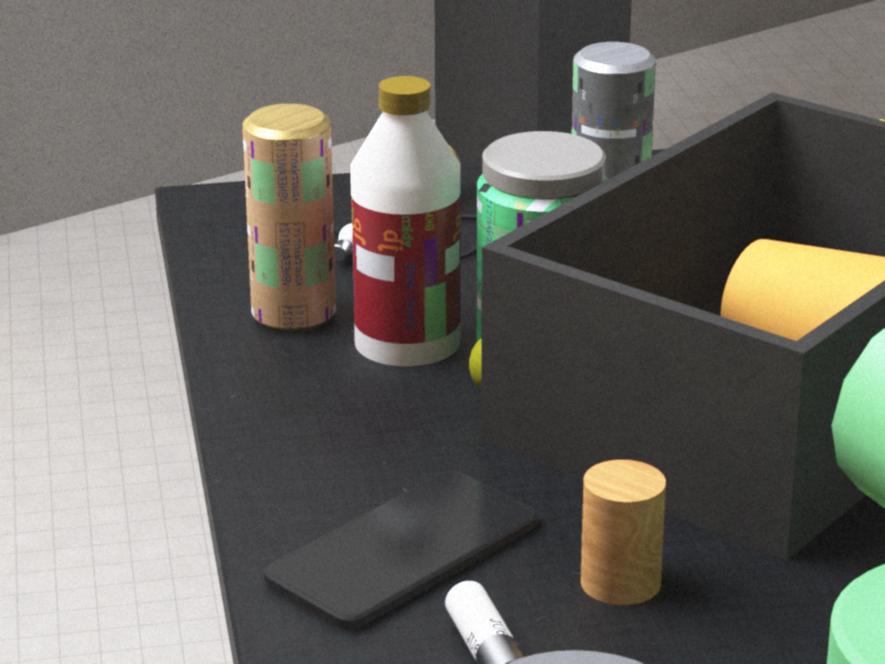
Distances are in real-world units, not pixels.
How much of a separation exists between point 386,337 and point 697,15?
317.3 centimetres

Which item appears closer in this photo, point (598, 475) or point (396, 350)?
point (598, 475)

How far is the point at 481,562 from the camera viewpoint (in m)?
1.132

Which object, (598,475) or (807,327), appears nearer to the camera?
(598,475)

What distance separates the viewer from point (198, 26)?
3696mm

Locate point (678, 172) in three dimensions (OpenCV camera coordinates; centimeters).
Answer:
(14.1, -9.5, 131.5)

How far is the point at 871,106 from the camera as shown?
4.124 metres

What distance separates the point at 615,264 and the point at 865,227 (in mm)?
189

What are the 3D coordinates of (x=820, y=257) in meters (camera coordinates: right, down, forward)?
(0.216, -0.043, 1.256)

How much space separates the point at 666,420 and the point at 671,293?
21.2 cm

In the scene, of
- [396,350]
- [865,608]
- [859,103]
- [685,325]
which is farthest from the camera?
[859,103]

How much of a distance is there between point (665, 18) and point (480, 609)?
3.386 metres

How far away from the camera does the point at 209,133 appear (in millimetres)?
3790

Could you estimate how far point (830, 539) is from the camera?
115.0 centimetres

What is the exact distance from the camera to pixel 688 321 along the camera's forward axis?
1.118 m

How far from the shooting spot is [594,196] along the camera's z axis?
1.251 m

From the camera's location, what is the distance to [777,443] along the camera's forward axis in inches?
43.67

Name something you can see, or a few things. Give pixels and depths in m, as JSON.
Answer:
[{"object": "can", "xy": [289, 216], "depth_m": 1.326}, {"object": "bottle", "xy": [406, 233], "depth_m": 1.285}]
